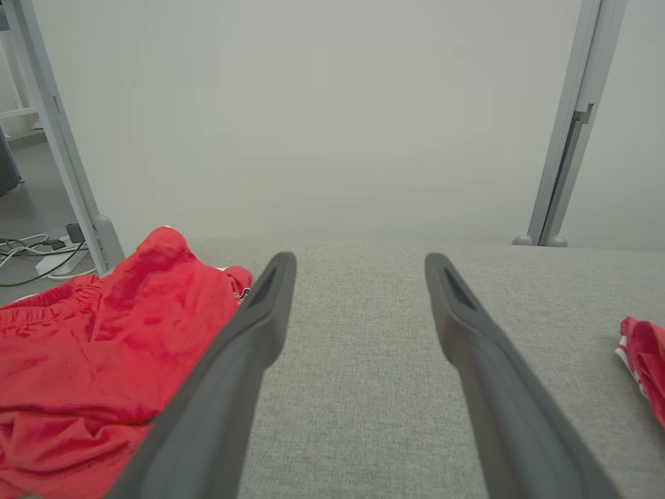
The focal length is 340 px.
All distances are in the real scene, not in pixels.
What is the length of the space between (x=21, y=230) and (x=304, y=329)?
1.73 meters

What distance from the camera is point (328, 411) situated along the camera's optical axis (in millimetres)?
218

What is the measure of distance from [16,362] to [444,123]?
63.7 cm

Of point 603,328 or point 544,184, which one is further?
point 544,184

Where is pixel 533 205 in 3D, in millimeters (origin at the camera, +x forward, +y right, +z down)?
(648, 412, -90)

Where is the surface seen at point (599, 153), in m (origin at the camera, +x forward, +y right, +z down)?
(0.573, 0.502, -0.181)

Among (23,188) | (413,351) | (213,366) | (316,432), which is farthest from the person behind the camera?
(23,188)

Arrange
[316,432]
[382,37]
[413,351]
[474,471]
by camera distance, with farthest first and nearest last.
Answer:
[382,37] → [413,351] → [316,432] → [474,471]

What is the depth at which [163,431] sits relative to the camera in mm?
60

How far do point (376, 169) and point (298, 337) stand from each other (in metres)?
0.48

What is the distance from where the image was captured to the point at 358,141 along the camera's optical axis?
0.66m

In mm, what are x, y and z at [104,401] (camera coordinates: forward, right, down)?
(207, -130, 87)

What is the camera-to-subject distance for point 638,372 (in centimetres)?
20.0

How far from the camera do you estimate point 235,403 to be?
0.222ft

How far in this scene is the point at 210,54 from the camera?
640mm

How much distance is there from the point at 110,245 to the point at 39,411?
857 millimetres

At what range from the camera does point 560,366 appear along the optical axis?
8.86 inches

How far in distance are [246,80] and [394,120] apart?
0.953ft

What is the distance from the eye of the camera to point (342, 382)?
0.24 m

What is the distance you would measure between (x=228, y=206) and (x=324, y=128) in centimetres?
29.3

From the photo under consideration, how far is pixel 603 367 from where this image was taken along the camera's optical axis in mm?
220

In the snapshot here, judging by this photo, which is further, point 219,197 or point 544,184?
point 219,197
